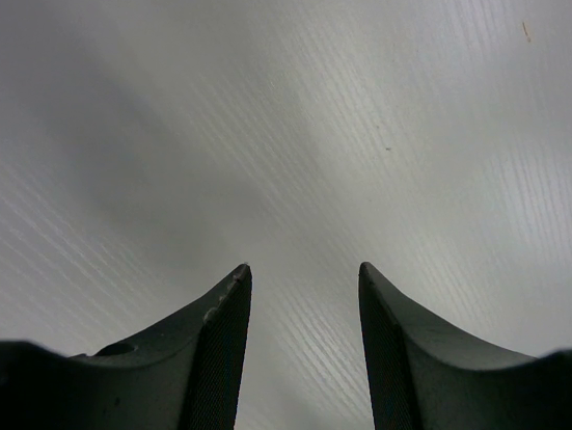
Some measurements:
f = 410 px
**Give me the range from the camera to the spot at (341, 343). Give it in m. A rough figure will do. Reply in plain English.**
Looking through the camera, the spot at (341, 343) is about 0.24 meters away.

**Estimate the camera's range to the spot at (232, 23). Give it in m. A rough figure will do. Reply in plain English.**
The camera is separated from the spot at (232, 23) by 0.15 meters.

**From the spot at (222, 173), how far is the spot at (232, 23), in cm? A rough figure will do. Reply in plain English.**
A straight line from the spot at (222, 173) to the spot at (232, 23) would be 6 centimeters long.

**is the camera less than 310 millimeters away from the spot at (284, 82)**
Yes

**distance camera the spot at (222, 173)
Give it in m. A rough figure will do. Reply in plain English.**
In camera coordinates, the spot at (222, 173) has a depth of 0.17 meters.

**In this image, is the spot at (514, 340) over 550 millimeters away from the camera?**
No

